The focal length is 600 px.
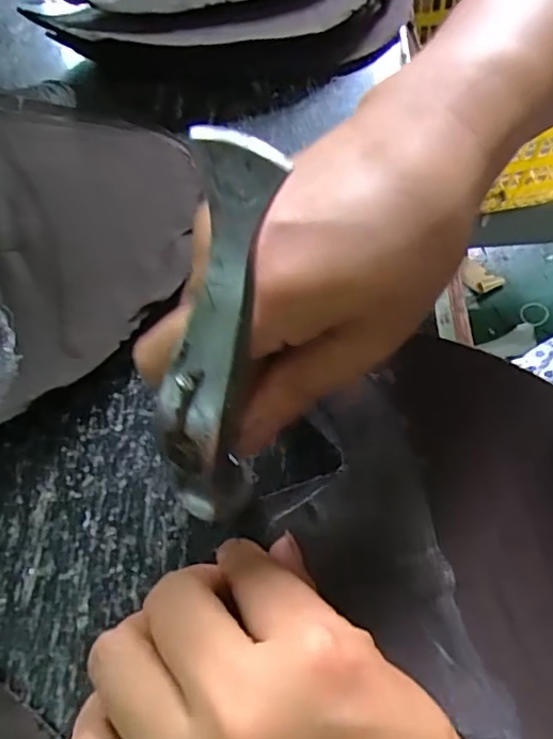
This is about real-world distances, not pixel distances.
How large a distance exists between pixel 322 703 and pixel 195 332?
9.1 cm

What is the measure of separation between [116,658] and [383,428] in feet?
0.420

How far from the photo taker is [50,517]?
0.781 feet

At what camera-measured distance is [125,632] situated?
162 millimetres

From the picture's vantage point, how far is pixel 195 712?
0.455ft

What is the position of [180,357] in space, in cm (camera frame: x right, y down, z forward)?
(-2.5, -0.3, 15.7)

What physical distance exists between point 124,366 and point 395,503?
129mm

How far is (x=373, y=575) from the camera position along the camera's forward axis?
217mm

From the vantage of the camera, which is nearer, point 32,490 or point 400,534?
point 400,534

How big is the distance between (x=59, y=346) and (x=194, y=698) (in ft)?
0.530

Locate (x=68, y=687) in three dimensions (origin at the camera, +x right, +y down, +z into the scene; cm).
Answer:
(-7.2, 11.0, 20.9)

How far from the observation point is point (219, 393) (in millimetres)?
158

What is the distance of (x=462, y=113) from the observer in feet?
0.603

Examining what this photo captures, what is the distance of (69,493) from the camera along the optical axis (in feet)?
0.794

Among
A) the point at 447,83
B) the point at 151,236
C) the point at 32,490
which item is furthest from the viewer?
the point at 151,236

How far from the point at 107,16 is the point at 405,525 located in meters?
0.310

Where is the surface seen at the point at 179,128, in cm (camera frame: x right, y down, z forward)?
(-5.4, -13.5, 33.8)

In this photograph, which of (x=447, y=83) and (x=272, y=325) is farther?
(x=447, y=83)

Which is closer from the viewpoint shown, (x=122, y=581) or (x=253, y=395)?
(x=253, y=395)

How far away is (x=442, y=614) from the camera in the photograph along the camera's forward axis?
0.208 metres

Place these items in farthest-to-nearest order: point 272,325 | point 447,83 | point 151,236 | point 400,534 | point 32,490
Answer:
point 151,236
point 32,490
point 400,534
point 447,83
point 272,325

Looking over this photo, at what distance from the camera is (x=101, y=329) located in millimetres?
262

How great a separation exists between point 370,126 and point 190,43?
192mm
